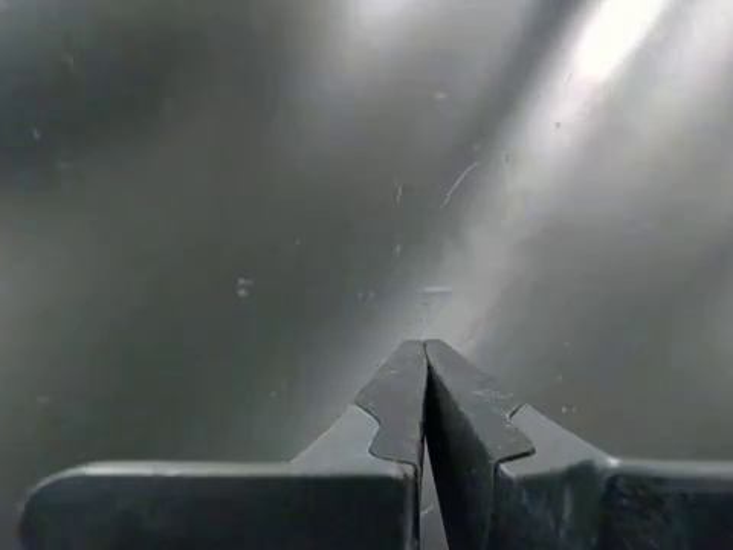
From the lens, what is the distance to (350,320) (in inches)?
5.50

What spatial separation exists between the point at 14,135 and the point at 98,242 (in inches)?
1.94

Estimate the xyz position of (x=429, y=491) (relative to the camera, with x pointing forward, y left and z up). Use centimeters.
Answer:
(11.9, -1.5, -5.2)

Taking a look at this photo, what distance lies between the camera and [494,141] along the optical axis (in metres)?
0.182

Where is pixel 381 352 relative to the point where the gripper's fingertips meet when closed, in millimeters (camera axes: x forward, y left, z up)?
(27, 9, -1)

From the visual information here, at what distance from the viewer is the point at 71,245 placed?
5.50 inches

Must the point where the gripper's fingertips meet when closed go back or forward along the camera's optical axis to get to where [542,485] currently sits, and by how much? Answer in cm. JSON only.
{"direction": "back", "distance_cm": 6.1}

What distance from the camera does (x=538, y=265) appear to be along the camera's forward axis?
0.157m

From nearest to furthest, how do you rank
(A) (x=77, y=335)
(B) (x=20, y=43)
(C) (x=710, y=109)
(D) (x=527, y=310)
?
(A) (x=77, y=335) < (D) (x=527, y=310) < (B) (x=20, y=43) < (C) (x=710, y=109)

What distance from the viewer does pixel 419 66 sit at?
0.196 m

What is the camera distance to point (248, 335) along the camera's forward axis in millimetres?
134

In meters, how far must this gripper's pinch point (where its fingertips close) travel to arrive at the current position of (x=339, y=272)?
0.048

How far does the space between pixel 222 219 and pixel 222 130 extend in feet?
0.118

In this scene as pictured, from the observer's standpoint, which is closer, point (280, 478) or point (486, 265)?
point (280, 478)

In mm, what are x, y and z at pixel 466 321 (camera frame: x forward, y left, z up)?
(144, -29, -14)

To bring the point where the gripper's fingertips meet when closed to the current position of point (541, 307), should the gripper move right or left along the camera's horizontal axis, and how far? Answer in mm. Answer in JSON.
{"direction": "right", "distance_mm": 40}

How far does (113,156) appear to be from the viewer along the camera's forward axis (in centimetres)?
15.6

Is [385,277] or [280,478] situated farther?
[385,277]

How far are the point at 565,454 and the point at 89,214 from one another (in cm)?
14.1

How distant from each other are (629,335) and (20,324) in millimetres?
171

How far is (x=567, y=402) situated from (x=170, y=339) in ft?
0.358

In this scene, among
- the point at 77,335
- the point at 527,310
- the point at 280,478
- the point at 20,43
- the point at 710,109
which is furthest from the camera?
the point at 710,109

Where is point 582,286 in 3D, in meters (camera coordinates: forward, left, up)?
(0.156, -0.069, -0.004)

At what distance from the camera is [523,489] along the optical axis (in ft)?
0.171

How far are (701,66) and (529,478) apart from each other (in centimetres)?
25.1

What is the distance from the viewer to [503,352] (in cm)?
14.1
